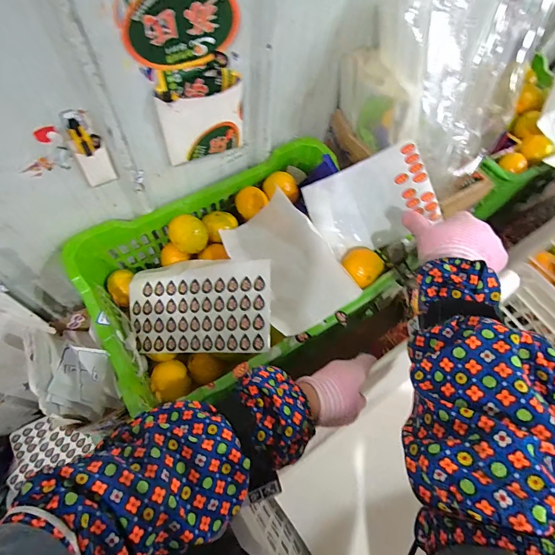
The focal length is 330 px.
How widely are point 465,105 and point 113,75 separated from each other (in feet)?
1.45

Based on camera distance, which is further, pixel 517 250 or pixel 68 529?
pixel 517 250

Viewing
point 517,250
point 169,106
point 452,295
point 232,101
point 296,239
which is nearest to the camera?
point 452,295

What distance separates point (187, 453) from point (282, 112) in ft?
1.68

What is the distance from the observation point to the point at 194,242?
1.854ft

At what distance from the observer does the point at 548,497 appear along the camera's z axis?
214 millimetres

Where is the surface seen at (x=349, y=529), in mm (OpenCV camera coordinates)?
(111, 392, 518)

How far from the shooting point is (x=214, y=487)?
0.971 feet

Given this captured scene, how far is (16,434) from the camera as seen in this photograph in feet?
2.59

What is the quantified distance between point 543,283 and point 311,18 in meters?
0.48

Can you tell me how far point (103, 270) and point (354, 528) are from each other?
58.4 cm

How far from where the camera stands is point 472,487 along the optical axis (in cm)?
22.2

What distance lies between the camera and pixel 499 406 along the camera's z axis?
0.25 m

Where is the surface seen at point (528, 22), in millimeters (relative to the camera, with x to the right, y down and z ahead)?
(312, -317, 414)

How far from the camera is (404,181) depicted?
52.2cm

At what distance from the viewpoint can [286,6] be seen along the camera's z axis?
0.41m

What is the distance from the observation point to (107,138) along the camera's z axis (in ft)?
1.34

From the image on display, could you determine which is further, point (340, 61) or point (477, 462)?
point (340, 61)

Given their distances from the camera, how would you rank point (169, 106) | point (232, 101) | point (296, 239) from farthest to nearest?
point (296, 239)
point (232, 101)
point (169, 106)

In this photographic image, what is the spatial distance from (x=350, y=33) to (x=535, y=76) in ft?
2.14

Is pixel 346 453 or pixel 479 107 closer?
pixel 479 107

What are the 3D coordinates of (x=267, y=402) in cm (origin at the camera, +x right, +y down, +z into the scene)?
(-1.0, 12.8, 34.1)

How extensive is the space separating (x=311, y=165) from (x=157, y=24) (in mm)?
352
